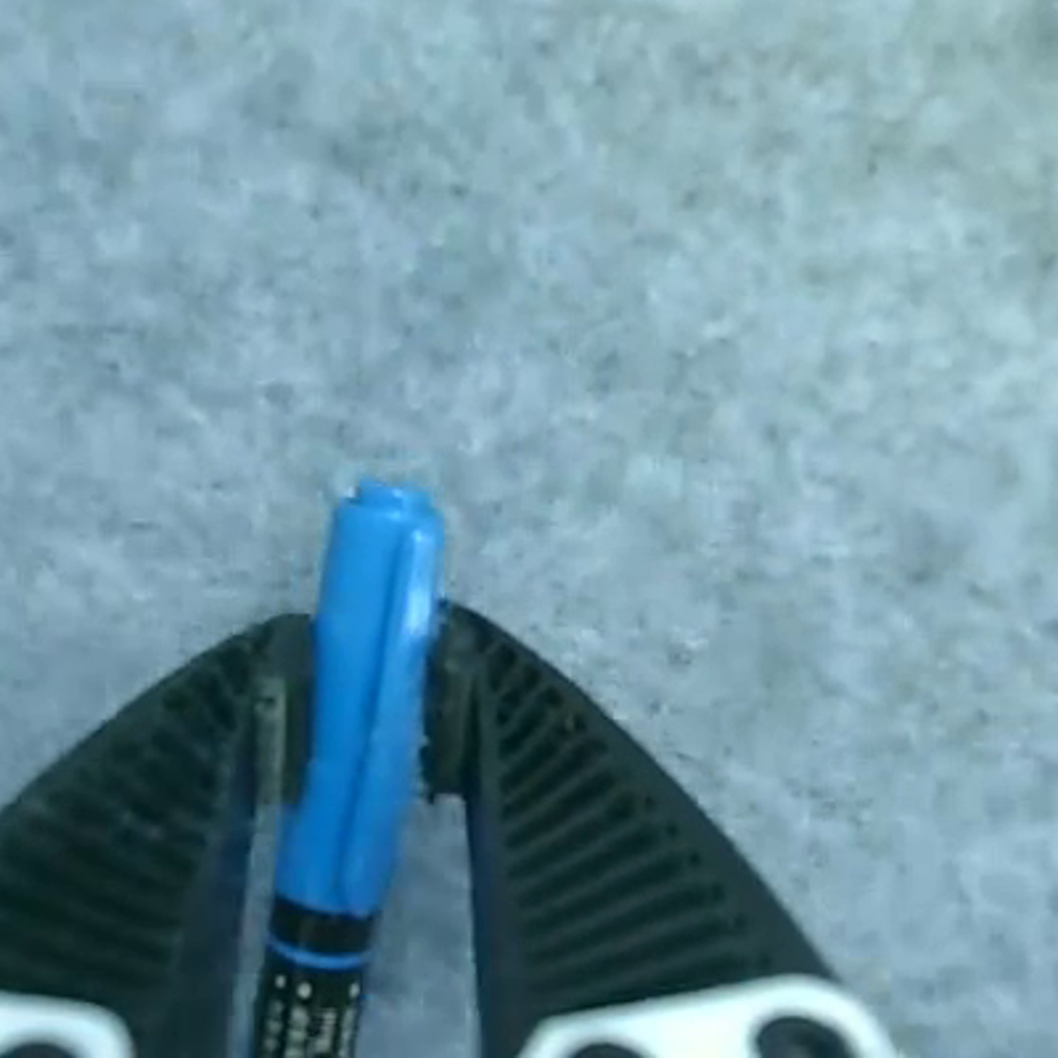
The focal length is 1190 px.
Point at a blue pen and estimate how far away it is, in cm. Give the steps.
Location: (376, 622)
Edges: (306, 768), (416, 786)
Apparent span = √((416 − 306)² + (786 − 768)²) = 111 px
Physical span ≈ 1.2 cm
Depth = focal length × physical span / apparent span = 1190 × 1.2 / 111 = 12.9 cm
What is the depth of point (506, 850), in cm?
9.4
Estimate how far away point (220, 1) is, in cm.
13.8
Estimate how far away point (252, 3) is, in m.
0.14
